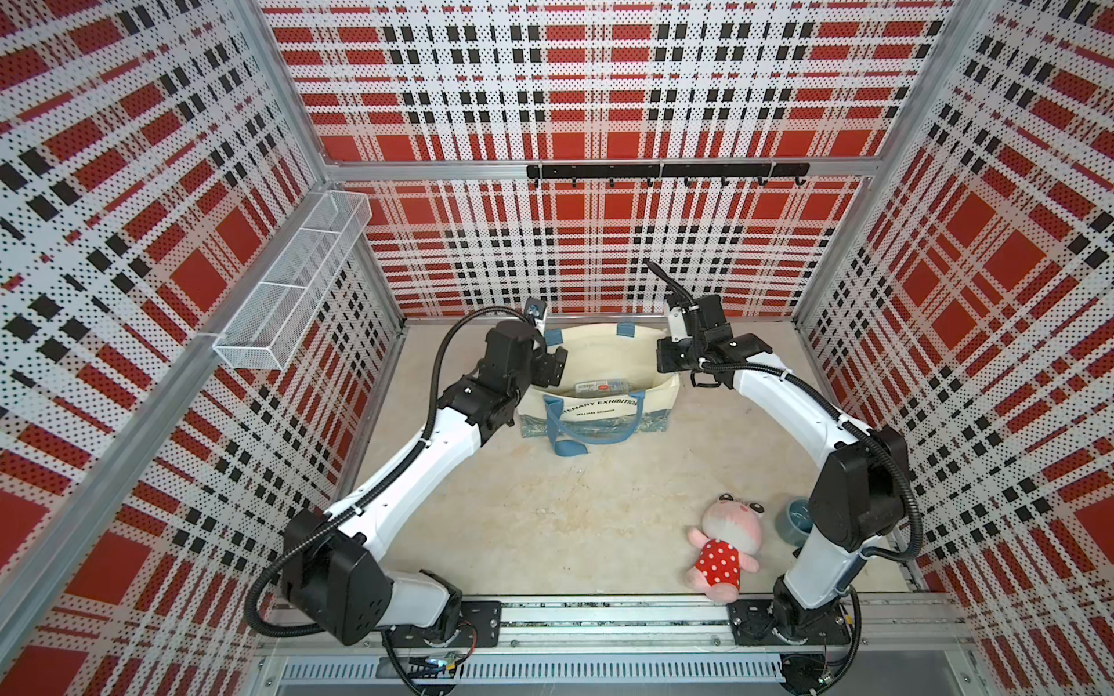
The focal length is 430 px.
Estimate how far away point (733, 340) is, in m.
0.65
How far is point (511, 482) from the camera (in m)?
0.93
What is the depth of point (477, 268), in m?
1.15
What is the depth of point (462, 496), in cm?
91.2
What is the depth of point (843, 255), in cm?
106.1
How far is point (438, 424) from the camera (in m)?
0.52
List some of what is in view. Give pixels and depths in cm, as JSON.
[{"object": "pink plush toy red dress", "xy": [729, 537], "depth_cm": 78.6}]
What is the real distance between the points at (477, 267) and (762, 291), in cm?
80.6
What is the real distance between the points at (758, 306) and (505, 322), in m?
0.90
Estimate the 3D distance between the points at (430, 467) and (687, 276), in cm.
92.5
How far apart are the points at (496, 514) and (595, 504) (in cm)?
20.8
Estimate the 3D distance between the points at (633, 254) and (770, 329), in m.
0.46
